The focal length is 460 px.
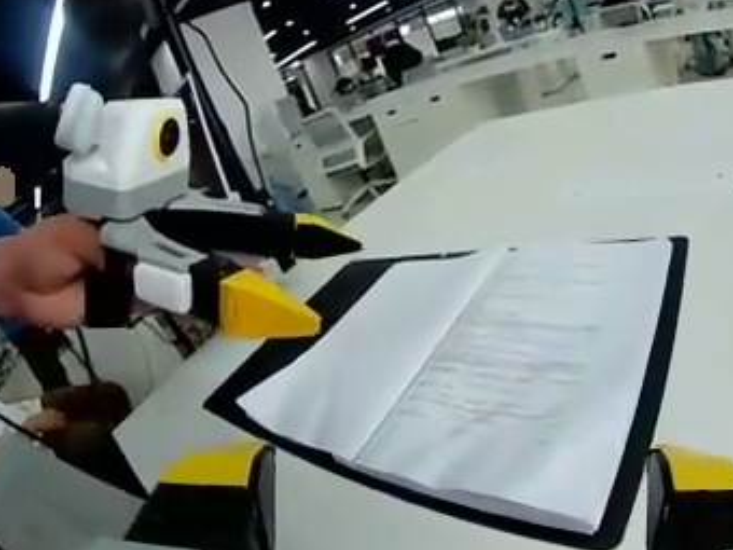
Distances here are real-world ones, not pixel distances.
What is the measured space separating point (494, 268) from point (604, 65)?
210.3 cm

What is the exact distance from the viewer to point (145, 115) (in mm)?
221

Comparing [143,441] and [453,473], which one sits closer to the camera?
[453,473]

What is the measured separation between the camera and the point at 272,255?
29.9 cm

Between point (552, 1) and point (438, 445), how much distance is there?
20.343 feet

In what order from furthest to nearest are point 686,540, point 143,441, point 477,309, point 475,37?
point 475,37
point 143,441
point 477,309
point 686,540

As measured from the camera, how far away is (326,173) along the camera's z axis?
3.670m

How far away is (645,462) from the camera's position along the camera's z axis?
0.212m

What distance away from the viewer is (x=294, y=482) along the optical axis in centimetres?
34.8

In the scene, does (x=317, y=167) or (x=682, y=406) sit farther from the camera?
(x=317, y=167)

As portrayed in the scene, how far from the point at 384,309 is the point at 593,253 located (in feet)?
0.790

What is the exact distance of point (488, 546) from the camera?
0.734 feet

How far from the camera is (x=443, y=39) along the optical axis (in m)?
5.295

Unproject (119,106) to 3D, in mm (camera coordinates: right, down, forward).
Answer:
(-144, -91, 219)

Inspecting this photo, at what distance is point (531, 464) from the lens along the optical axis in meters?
0.242

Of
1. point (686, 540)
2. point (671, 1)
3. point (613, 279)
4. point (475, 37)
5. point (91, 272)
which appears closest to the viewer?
point (686, 540)

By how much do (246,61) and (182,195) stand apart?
4903 millimetres

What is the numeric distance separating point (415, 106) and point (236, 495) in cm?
295.7

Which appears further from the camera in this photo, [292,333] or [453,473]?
[453,473]

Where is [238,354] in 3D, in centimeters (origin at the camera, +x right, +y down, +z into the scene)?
(-18.2, 11.1, 61.6)

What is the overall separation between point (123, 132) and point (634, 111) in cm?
90.8

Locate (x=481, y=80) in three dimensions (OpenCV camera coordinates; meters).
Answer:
(0.733, -1.298, 2.776)

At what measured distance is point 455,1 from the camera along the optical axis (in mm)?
5117
